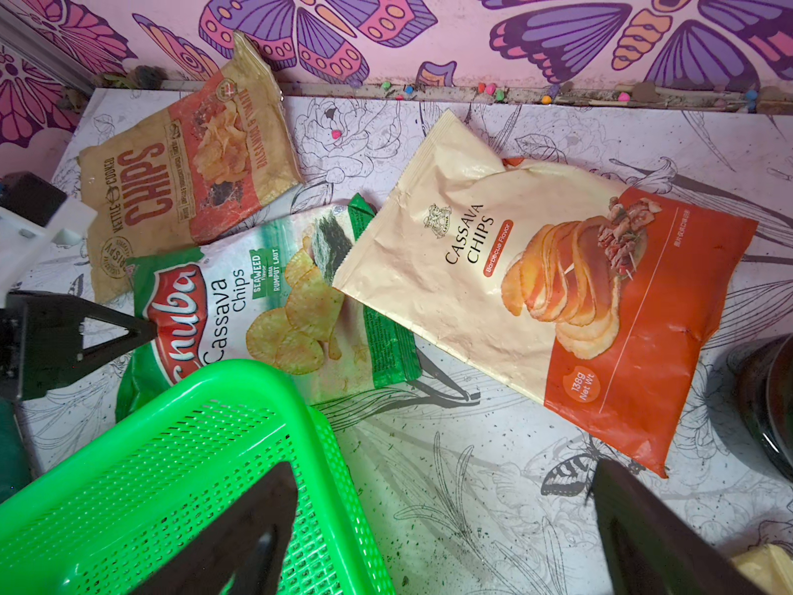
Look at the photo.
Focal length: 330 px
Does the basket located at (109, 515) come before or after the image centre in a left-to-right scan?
Before
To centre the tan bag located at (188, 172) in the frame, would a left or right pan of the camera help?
Left
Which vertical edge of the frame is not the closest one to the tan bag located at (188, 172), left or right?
Right
